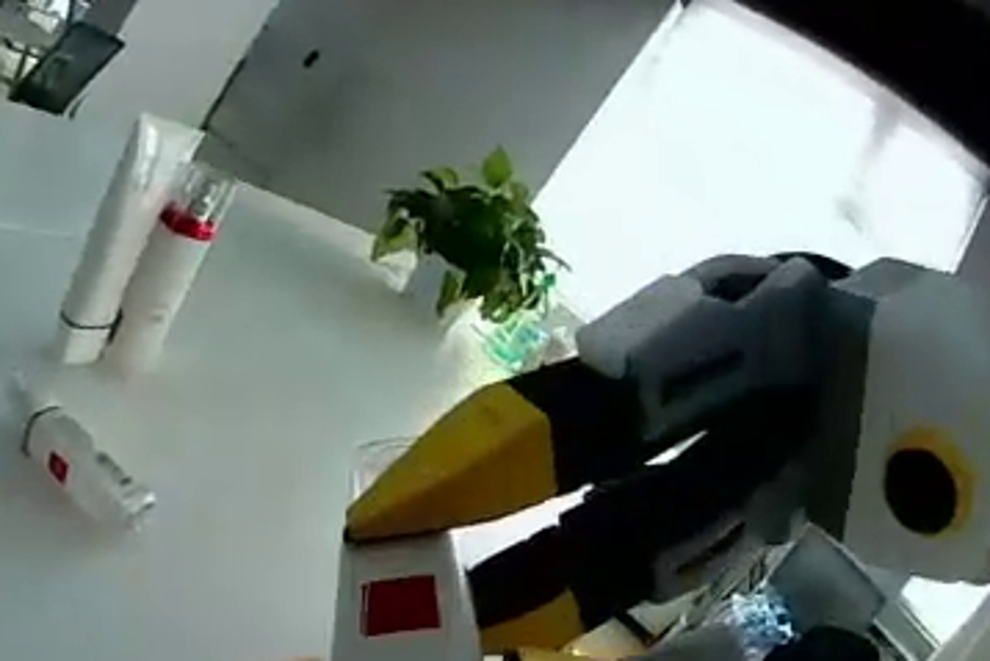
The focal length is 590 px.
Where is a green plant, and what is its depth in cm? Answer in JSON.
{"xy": [482, 225], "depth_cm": 109.5}
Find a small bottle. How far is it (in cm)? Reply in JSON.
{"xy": [53, 438], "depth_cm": 26.8}
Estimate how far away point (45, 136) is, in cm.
72.0
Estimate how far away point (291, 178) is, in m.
3.055
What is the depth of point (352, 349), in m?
0.753
